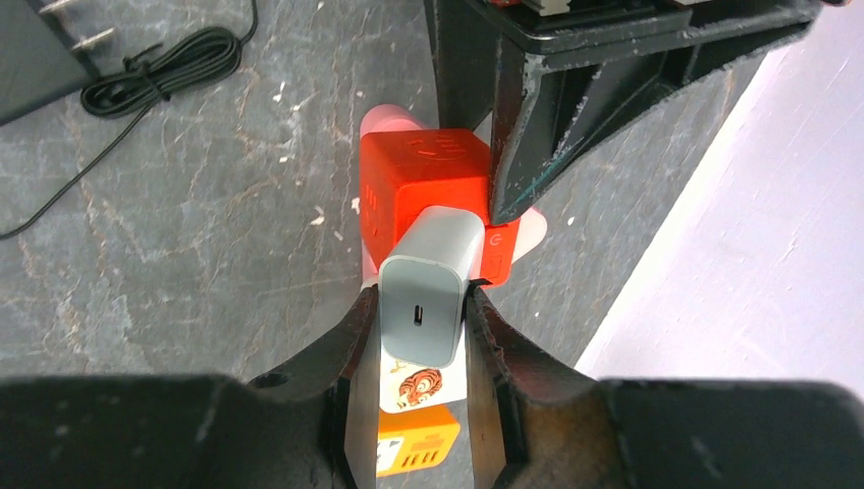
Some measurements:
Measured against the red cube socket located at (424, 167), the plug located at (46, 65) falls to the left in the image.
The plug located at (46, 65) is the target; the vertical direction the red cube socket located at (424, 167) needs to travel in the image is up.
